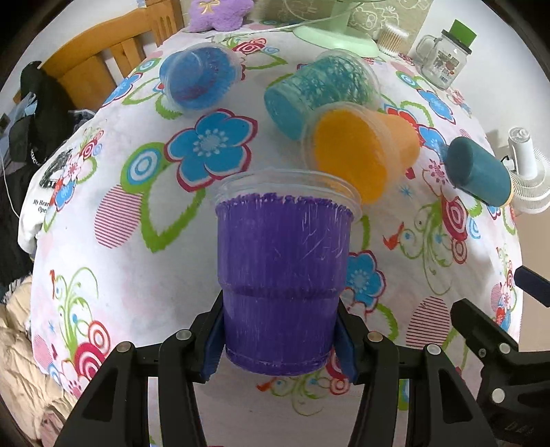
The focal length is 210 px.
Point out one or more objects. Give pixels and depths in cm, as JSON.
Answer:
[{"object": "purple cup", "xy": [282, 285], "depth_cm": 7.4}]

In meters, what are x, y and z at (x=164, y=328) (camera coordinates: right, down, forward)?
(-0.080, 0.063, 0.125)

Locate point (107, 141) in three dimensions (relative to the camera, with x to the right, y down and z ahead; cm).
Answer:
(-19.5, -11.4, 16.5)

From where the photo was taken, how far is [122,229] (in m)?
0.141

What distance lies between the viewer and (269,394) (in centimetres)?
11.8

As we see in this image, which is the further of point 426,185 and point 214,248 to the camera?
point 426,185

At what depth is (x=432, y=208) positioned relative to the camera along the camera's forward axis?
16.6 centimetres

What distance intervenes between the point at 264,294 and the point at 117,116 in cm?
28.6

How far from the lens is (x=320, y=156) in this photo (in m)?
0.150

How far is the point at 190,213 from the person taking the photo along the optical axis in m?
0.149

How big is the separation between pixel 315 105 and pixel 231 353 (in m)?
0.160

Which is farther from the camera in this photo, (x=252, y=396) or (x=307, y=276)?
(x=252, y=396)

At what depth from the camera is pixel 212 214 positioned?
15.0 cm

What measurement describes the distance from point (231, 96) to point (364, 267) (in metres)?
0.213

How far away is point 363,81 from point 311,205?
135 millimetres

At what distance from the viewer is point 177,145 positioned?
6.50 inches

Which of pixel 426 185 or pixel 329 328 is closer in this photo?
pixel 329 328

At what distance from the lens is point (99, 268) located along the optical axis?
131 millimetres
